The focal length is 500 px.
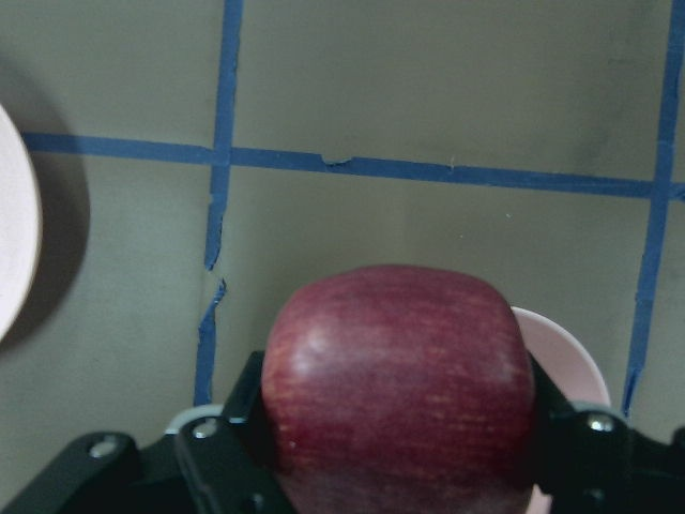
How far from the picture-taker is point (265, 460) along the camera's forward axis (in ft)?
0.400

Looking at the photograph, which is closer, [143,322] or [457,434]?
[457,434]

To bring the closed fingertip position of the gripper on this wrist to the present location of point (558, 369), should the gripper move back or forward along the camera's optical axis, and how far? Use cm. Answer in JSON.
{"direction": "forward", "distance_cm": 8.6}

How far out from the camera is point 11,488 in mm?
284

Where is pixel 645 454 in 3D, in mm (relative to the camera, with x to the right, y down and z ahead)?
(62, 42, 104)

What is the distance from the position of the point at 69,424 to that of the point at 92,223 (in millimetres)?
115

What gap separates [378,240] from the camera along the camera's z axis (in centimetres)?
27.9

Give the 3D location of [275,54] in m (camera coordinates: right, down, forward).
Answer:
(-0.041, -0.109, 0.270)

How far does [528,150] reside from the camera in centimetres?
27.7

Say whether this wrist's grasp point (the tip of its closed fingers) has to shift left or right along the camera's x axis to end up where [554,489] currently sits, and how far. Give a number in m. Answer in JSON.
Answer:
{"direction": "right", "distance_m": 0.024}

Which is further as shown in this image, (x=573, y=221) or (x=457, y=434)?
(x=573, y=221)

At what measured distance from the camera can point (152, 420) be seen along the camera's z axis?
0.283m

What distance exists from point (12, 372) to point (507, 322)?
0.278 m

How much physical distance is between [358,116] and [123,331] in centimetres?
17.6

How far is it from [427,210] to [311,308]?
0.530ft

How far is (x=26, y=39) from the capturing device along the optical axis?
0.873 feet

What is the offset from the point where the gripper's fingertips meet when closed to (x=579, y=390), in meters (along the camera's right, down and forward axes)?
(0.099, 0.027, 0.082)

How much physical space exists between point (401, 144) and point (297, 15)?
0.291 ft

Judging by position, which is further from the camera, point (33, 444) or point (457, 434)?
point (33, 444)

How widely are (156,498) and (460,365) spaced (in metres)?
0.070

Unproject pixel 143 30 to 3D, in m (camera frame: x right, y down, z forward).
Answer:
(-0.111, -0.120, 0.268)

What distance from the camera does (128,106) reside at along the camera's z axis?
0.886 ft

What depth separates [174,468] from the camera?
0.102m

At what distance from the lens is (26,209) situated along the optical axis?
0.820 ft

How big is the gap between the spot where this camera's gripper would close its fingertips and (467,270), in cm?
13.7
